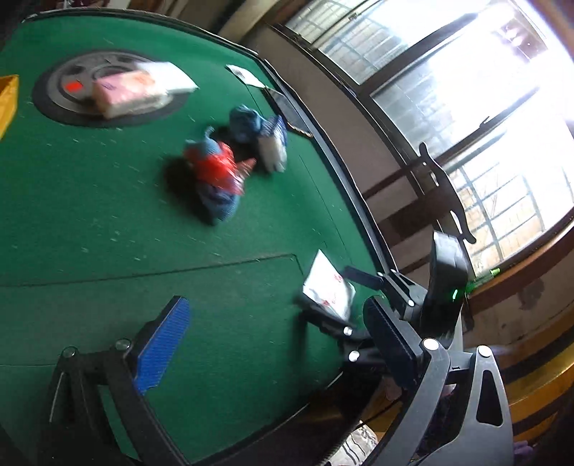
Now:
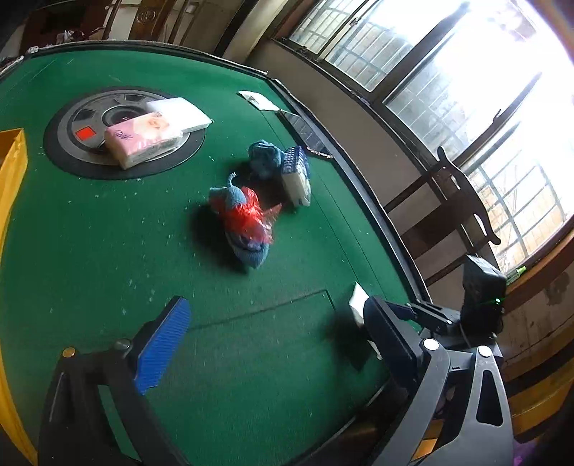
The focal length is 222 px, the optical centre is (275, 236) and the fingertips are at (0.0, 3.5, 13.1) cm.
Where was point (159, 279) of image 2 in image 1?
[125, 221]
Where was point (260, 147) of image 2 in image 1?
[240, 111]
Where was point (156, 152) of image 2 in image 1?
[139, 106]
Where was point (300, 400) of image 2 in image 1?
[262, 365]
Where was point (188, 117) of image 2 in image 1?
[174, 79]
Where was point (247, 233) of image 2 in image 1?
[218, 183]
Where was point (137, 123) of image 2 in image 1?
[124, 77]
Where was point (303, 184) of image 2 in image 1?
[279, 149]
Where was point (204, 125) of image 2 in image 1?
[189, 90]
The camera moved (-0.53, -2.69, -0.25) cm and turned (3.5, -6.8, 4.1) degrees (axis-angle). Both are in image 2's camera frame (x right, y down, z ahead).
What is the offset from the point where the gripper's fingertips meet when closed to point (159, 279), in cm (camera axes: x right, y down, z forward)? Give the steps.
Same point in image 1: (125, 221)
Lens distortion: too large to triangulate
Depth by eye ≈ 14.7 cm
Right of the camera ≈ -8.7 cm
Down from the camera ≈ 3.2 cm
Offset = (right, down, depth) - fingertips = (-8.7, 3.2, 14.7) - (0.0, 3.5, 13.1) = (-8.7, -0.3, 1.6) cm
Would closing now pinch that exact spot? no
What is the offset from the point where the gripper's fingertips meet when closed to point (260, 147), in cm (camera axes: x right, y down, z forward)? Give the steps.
Same point in image 1: (240, 111)
Lens distortion: too large to triangulate
Depth by eye ≈ 24.8 cm
Right of the camera ≈ -1.8 cm
Down from the camera ≈ -10.5 cm
Offset = (right, down, depth) - fingertips = (-1.8, -10.5, 24.8) - (0.0, 3.5, 13.1) = (-1.8, -14.0, 11.7) cm
Would closing now pinch that exact spot? no
